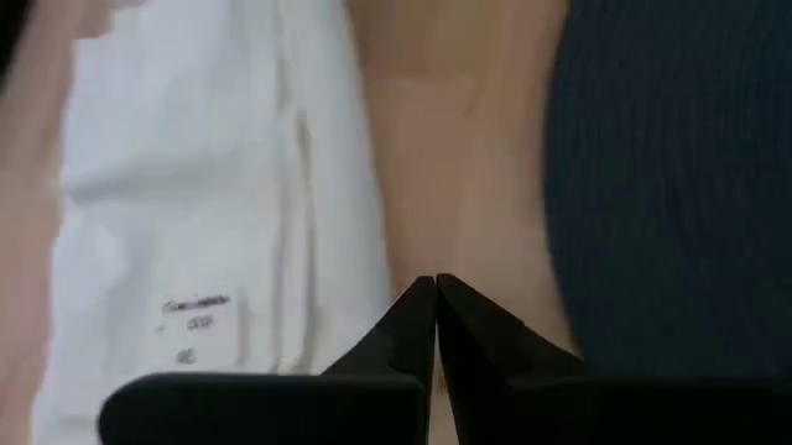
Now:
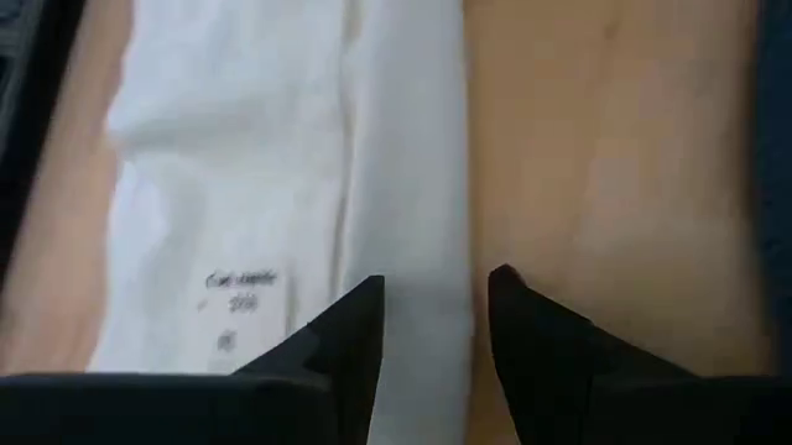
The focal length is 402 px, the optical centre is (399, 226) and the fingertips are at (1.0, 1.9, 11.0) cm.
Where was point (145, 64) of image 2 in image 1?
[91, 125]
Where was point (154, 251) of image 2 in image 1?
[108, 284]
